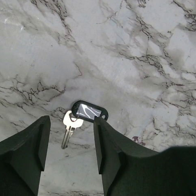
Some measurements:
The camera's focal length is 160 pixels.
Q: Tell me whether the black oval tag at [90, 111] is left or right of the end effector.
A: Right
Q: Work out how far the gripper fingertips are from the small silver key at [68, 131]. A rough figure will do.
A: About 0.05 metres
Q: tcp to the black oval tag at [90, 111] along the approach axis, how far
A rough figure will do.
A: About 0.03 metres
